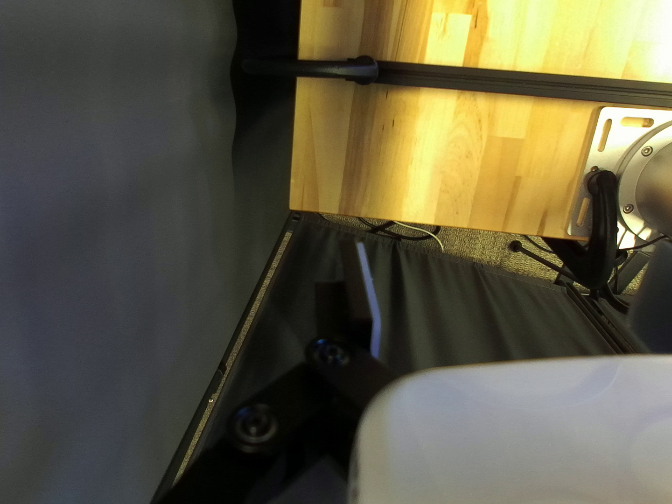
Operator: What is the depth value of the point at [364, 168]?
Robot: 51.5 centimeters from the camera.
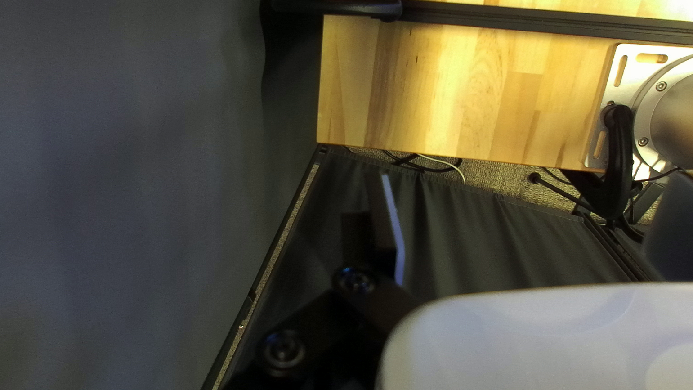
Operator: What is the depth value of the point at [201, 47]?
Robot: 45.9 centimeters from the camera.
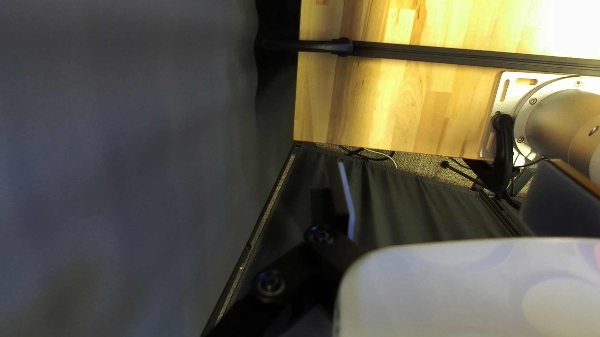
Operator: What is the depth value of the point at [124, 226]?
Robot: 33.4 centimeters from the camera.
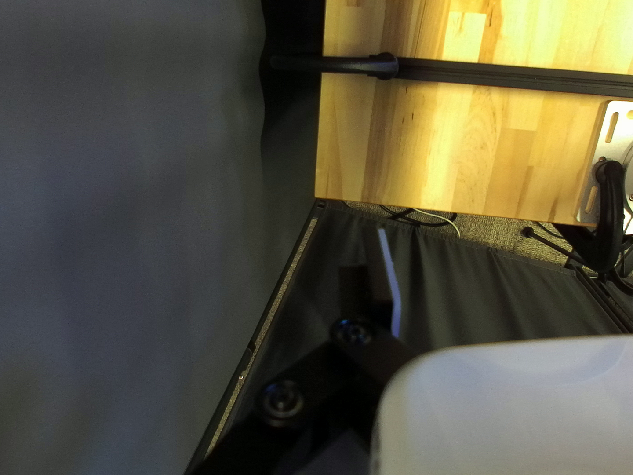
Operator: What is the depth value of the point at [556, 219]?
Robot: 50.6 centimeters from the camera.
